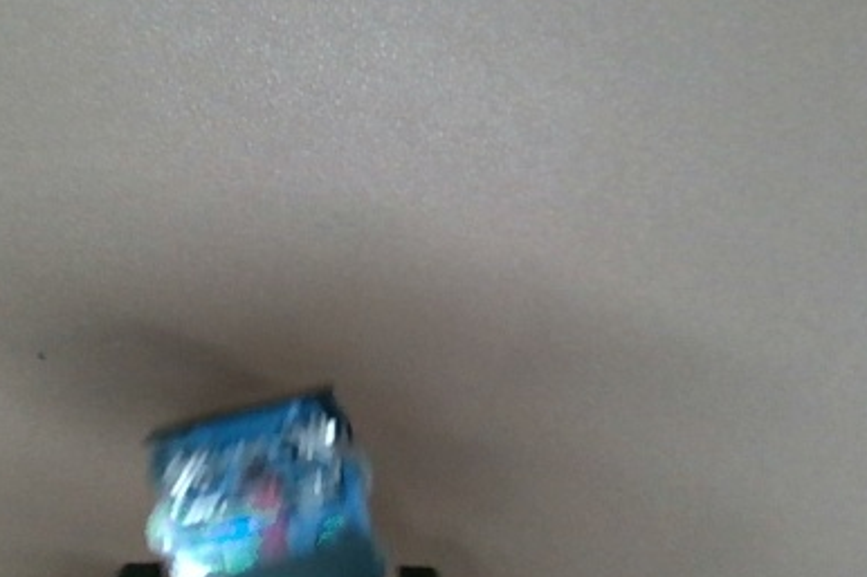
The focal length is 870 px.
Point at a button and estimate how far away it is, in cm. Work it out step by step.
Position in the image: (257, 513)
Edges: (161, 561), (368, 507)
Size in the image = √((368 − 161)² + (561 − 507)²) = 214 px
Real size ≈ 3.4 cm
Distance = focal length × real size / size in the image = 870 × 3.4 / 214 = 13.8 cm
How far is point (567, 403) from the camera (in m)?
0.181
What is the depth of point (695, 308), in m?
0.177
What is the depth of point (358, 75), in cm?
17.1
